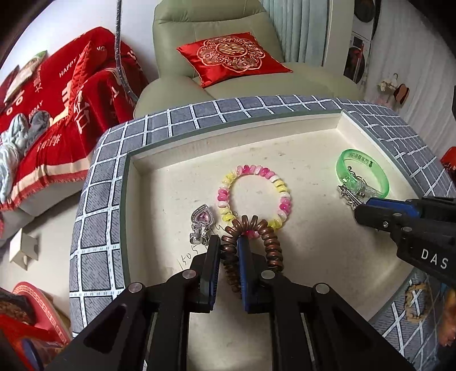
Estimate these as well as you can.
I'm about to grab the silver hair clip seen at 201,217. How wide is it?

~1.6 centimetres

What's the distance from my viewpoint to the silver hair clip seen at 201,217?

~13.9 centimetres

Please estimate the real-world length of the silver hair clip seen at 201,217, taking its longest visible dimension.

~3.2 centimetres

